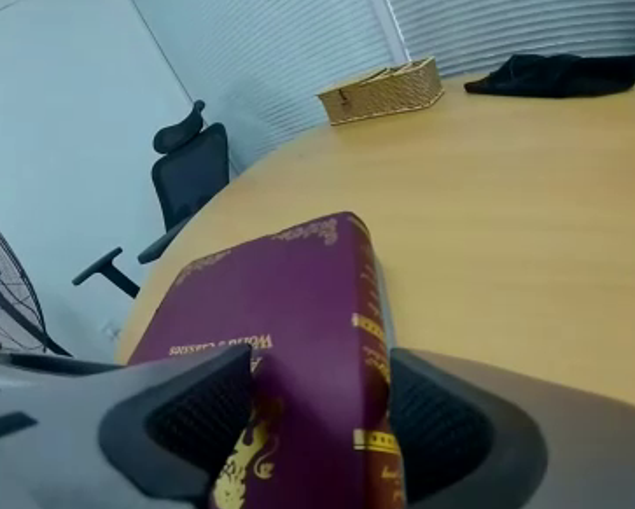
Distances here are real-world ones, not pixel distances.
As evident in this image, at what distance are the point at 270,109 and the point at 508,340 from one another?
1.103 m

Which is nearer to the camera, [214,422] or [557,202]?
[214,422]

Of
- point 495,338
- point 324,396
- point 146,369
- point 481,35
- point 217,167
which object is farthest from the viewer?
point 217,167

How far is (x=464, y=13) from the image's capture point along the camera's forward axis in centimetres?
44.2

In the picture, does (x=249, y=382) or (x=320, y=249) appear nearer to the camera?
(x=249, y=382)

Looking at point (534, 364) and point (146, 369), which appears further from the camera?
point (534, 364)

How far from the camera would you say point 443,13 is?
0.466 m

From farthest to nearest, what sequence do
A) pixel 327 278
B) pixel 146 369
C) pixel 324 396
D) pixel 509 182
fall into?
pixel 509 182
pixel 327 278
pixel 324 396
pixel 146 369

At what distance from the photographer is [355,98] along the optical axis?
55.7cm

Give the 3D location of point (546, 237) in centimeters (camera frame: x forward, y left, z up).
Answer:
(17.1, -18.2, 0.9)

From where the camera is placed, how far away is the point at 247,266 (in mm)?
145

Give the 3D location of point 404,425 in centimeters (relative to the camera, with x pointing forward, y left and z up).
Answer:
(8.3, -3.0, -6.0)

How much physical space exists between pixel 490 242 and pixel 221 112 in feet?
4.198

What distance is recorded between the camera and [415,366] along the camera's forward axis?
80 millimetres

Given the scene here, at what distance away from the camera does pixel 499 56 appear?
0.480 metres

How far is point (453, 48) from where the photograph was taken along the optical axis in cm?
52.3

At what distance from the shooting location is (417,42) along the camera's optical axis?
0.558 m

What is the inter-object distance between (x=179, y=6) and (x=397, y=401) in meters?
1.379

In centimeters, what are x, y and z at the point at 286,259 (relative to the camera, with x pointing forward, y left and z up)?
(13.7, 1.6, -0.3)

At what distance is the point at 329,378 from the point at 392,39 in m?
0.827

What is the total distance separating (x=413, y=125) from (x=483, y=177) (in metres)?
0.245

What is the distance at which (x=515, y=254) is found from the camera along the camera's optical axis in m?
0.177

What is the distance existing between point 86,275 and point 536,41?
1584 mm
